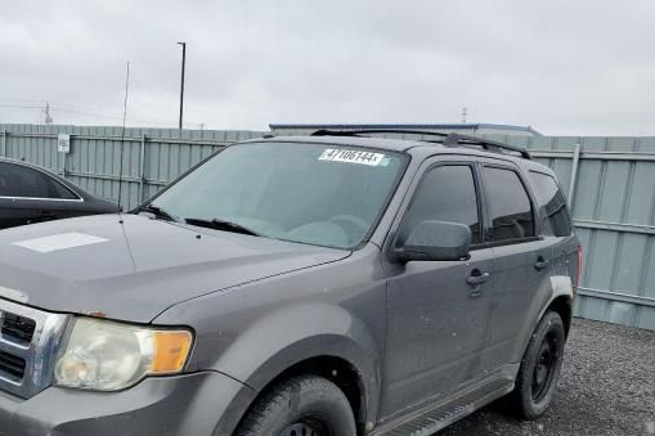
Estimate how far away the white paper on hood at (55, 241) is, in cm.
261.3
